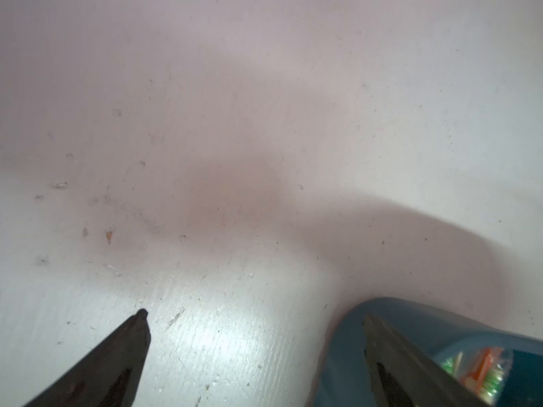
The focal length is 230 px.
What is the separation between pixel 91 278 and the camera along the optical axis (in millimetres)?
116

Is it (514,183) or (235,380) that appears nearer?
(235,380)

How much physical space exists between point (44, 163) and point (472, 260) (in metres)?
0.282

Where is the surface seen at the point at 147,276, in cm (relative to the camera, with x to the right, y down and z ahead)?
(-7.1, 3.9, 12.4)

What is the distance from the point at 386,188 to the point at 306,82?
8.4cm

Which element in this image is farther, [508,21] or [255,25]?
[508,21]

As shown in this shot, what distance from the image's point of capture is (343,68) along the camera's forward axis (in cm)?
14.9

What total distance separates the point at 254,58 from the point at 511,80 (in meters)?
0.196

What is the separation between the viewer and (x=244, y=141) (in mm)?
134

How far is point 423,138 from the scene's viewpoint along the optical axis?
167 mm

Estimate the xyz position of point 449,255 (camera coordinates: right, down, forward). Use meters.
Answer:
(0.127, 0.035, 0.177)

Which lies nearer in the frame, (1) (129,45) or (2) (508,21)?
(1) (129,45)

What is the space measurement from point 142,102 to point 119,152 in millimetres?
28

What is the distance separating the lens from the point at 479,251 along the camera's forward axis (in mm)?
184

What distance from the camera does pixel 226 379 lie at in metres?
0.140

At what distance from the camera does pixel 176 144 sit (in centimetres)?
12.4

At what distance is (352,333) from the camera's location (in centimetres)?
15.0
